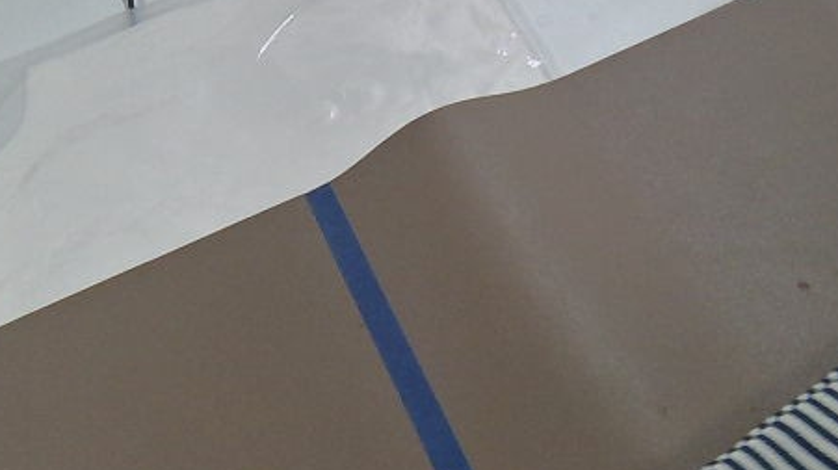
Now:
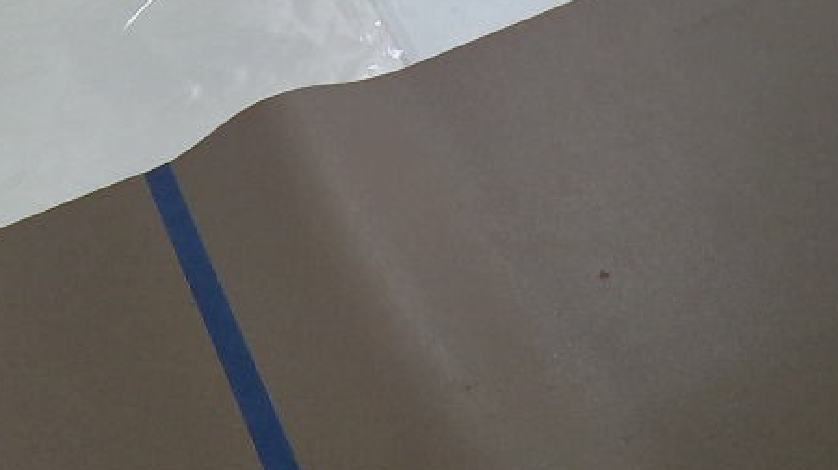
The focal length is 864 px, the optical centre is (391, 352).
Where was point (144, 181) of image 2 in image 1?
[304, 201]
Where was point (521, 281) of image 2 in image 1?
[711, 294]
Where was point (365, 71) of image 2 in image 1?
[505, 84]
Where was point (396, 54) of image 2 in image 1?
[535, 65]
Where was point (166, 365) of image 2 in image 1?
[339, 388]
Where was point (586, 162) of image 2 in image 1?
[773, 166]
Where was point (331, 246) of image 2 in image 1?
[503, 262]
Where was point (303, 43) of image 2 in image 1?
[439, 58]
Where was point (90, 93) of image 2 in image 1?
[229, 119]
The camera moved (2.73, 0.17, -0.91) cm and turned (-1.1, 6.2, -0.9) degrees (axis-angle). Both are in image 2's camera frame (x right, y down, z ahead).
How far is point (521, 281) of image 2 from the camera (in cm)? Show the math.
Match in image 1: (711, 294)
Lens distortion: small
With the camera's turn undone = (711, 294) rotated by (1.1, -6.2, 0.9) degrees = (610, 284)
Disparity in x = 610 - 521 = 89 px
Pixels from centre = 610 - 391 = 219 px
Depth = (focal length × move right - pixels from centre × move ahead) / disparity = (864 × 2.73 - 219 × (-0.91)) / 89 = (2358.72 - (-199.29)) / 89 = 2558.01 / 89 = 28.7 cm
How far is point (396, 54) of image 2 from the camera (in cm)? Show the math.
Match in image 1: (535, 65)
Lens distortion: small
With the camera's turn undone = (535, 65) rotated by (1.1, -6.2, 0.9) degrees = (445, 52)
Disparity in x = 445 - 396 = 49 px
Pixels from centre = 445 - 391 = 54 px
Depth = (focal length × move right - pixels from centre × move ahead) / disparity = (864 × 2.73 - 54 × (-0.91)) / 49 = (2358.72 - (-49.14)) / 49 = 2407.86 / 49 = 49.1 cm
